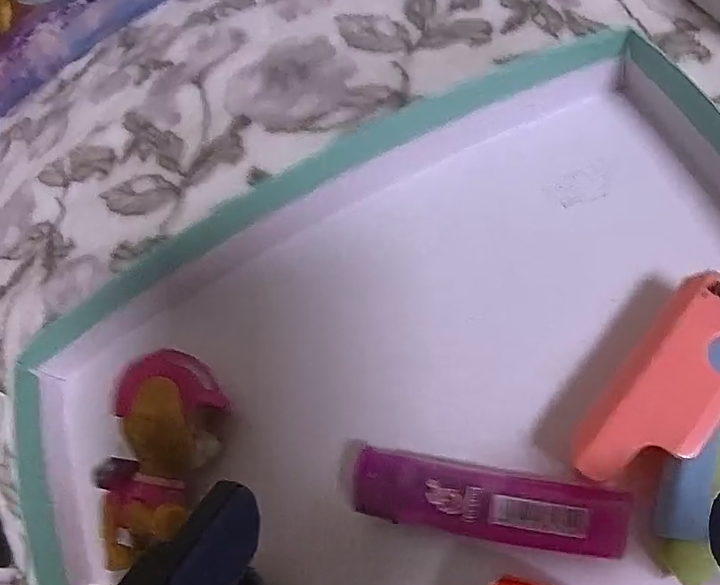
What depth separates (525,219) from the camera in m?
0.178

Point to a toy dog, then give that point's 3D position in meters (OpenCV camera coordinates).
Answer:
[160,456], at (-0.064, 0.049, 0.156)

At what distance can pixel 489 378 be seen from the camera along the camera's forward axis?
16.0 cm

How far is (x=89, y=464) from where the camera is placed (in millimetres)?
207

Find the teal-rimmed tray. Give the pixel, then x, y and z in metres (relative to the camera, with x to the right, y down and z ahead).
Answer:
(329, 163), at (-0.012, -0.045, 0.188)

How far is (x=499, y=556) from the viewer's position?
0.137 m

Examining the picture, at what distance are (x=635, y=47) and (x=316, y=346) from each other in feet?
0.516

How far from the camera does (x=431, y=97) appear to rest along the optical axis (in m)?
0.176

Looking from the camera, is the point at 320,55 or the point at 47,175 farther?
the point at 47,175

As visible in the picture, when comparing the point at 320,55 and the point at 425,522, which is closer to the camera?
the point at 425,522

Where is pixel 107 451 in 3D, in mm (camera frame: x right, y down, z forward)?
(-109, 63, 204)

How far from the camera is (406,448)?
16.0cm

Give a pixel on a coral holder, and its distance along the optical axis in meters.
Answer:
(665, 385), 0.121 meters

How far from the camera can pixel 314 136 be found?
23.2cm

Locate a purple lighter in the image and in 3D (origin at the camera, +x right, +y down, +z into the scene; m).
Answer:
(488, 504), at (0.033, 0.057, 0.134)

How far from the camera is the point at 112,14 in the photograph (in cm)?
36.1

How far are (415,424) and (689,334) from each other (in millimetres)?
85

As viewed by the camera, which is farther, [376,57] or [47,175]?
[47,175]

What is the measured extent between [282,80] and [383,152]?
0.100 meters

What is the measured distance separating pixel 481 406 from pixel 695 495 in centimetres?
6.8

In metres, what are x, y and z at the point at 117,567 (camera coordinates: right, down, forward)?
(-0.088, 0.090, 0.157)
